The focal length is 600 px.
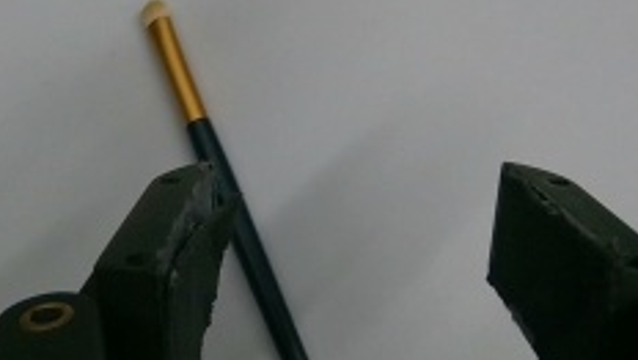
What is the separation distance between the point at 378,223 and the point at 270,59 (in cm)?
6.0

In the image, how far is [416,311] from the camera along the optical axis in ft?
0.53

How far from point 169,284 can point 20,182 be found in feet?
0.37

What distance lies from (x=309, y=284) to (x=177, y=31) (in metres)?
0.09

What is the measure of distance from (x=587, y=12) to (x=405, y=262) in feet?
0.35

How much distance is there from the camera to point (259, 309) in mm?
159

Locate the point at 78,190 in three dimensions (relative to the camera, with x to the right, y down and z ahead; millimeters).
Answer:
(-67, 3, 164)

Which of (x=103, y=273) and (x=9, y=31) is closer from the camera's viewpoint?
(x=103, y=273)

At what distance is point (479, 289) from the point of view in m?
0.17

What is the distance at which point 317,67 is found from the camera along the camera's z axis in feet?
0.60

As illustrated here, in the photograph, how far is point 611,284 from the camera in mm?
73

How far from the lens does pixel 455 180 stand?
0.578 feet

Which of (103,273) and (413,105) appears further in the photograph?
(413,105)

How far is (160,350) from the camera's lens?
7.3cm

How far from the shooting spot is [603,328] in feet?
0.24

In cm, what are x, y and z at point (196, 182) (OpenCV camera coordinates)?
(-1.9, 0.0, 9.4)
